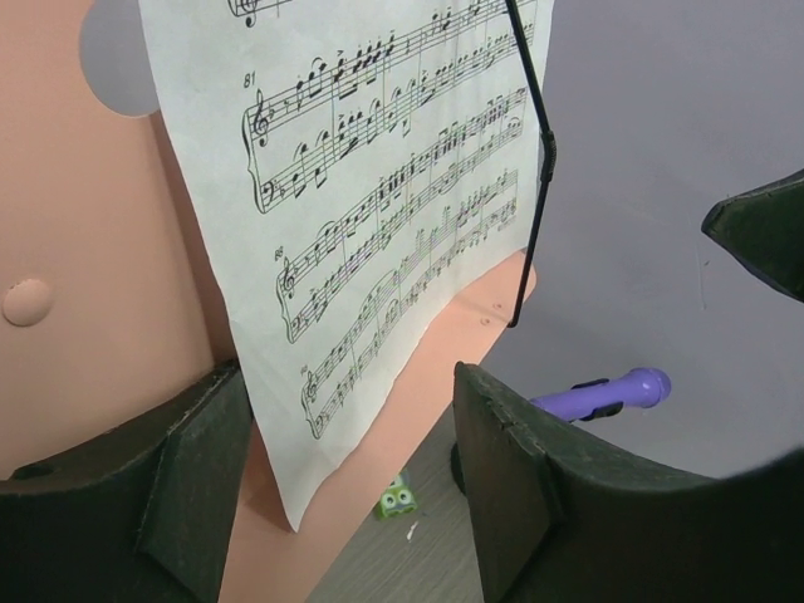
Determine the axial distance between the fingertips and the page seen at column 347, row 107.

About 5.0 centimetres, forward only.

